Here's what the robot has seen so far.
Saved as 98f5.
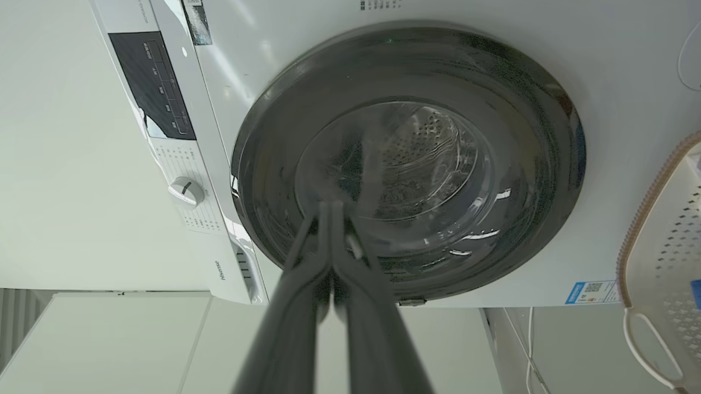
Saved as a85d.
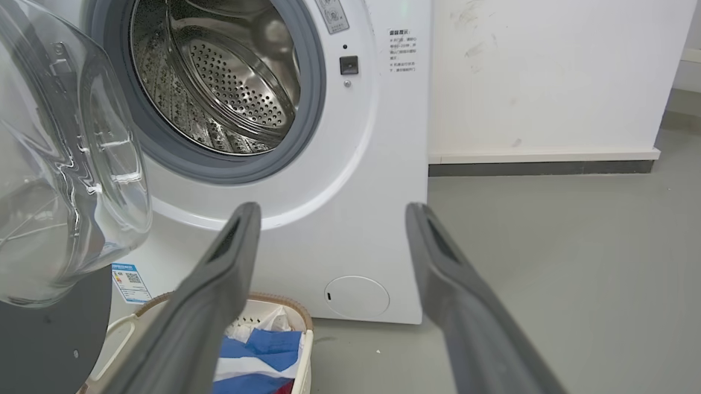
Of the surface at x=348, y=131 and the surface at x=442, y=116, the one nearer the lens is the surface at x=348, y=131.
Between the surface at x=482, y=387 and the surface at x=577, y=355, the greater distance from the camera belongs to the surface at x=577, y=355.
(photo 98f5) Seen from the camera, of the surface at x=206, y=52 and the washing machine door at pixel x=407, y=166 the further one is the washing machine door at pixel x=407, y=166.
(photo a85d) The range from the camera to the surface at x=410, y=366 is 63.2 cm.
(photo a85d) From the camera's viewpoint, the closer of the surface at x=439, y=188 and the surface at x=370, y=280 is the surface at x=370, y=280.
